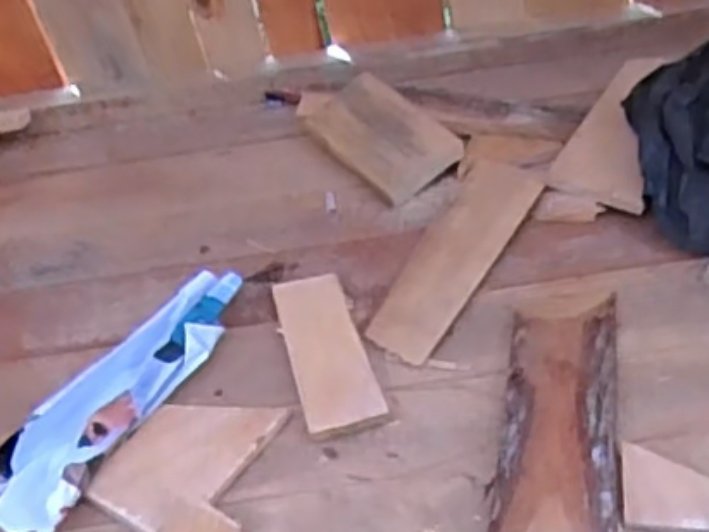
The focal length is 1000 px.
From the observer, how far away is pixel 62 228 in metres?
1.024

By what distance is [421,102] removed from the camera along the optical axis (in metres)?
1.030

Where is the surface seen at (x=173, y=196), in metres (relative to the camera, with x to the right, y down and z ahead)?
(-0.187, -0.072, 1.040)

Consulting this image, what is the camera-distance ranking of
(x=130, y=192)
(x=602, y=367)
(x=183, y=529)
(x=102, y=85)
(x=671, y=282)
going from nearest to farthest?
1. (x=183, y=529)
2. (x=602, y=367)
3. (x=671, y=282)
4. (x=130, y=192)
5. (x=102, y=85)

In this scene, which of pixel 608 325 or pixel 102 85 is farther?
pixel 102 85

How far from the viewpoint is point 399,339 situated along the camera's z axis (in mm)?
833

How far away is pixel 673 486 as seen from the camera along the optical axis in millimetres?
683

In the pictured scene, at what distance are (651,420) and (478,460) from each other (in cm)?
13.6

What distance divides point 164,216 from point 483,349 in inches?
14.80

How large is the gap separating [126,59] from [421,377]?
568mm

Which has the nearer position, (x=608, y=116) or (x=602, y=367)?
(x=602, y=367)

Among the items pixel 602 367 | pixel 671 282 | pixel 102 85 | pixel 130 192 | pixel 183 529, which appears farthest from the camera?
pixel 102 85

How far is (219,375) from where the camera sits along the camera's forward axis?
0.835 meters

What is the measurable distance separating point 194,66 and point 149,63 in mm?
52

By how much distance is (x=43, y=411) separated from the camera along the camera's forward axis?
0.765 meters

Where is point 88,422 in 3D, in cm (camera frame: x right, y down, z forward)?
(-20.0, 11.8, 76.4)

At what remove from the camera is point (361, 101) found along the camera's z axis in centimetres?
104.4

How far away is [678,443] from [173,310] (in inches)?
16.74

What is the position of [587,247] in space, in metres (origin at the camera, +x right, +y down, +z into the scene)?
(0.212, -0.016, 0.903)

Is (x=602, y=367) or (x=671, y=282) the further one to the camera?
(x=671, y=282)

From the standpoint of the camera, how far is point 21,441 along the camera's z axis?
2.477ft

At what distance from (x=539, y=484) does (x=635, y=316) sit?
21.0 centimetres

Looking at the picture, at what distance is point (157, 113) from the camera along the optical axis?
112.9cm
